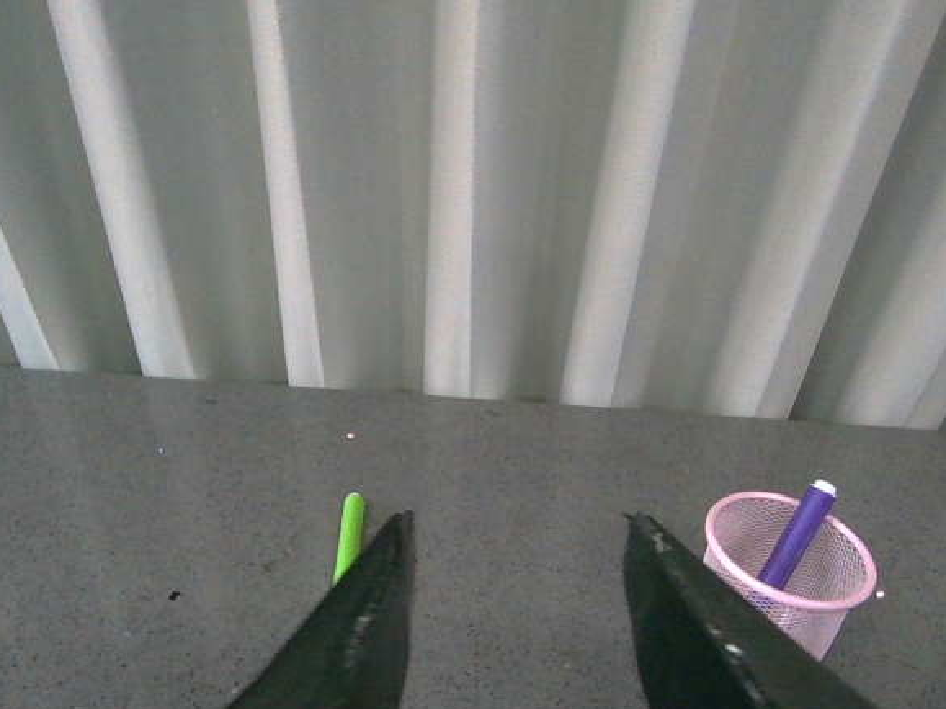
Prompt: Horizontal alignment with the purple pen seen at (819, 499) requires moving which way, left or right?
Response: Right

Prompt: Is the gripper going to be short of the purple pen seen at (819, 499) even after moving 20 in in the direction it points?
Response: No

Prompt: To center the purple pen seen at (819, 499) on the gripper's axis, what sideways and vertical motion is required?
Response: 8.0 in right, 6.6 in down

